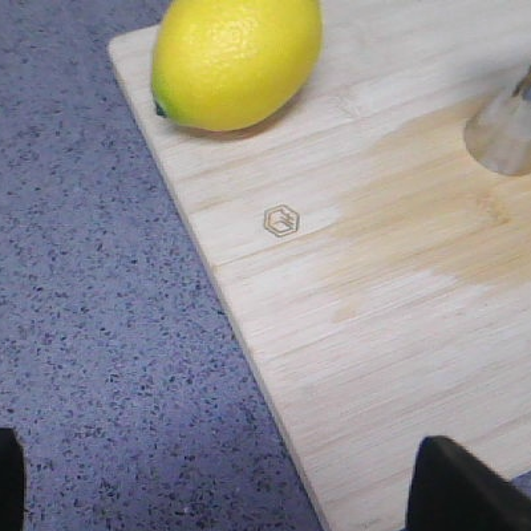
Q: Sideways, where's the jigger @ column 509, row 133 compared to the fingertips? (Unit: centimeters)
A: right: 13.6 centimeters
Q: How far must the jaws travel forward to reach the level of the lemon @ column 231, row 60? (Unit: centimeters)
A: roughly 19.6 centimeters
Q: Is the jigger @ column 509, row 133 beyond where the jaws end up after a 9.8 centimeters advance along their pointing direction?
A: yes
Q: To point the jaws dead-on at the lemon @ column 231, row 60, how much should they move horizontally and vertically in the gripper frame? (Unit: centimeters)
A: right: 0.7 centimeters and up: 6.6 centimeters
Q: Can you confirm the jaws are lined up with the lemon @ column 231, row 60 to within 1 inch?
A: no
